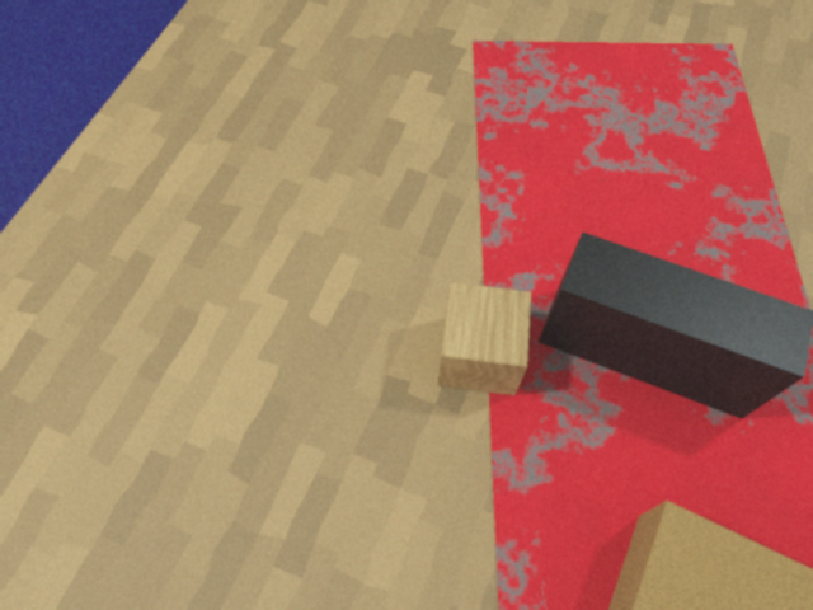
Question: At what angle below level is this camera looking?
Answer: approximately 63 deg

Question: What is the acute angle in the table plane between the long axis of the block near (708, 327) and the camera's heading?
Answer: approximately 68 deg

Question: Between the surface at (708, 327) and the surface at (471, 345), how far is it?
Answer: approximately 5.4 inches

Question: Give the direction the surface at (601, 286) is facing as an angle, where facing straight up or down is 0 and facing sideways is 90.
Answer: approximately 0 deg

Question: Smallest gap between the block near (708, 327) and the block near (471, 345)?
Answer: approximately 0.5 inches

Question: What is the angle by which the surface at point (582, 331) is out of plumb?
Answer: approximately 0 deg

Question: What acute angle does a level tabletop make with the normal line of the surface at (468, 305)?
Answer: approximately 90 deg

